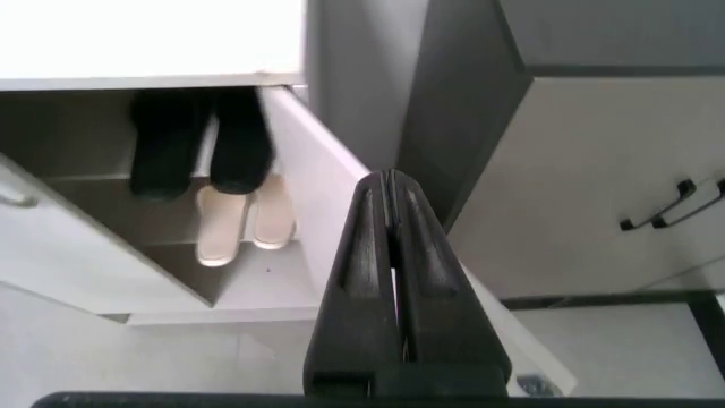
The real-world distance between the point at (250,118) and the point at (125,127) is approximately 215 mm.
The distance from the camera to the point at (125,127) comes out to 570 mm.
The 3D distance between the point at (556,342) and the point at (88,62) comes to 1093 mm.
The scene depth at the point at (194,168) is 523 mm.
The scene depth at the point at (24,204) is 433 mm.
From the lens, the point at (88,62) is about 312 mm away.
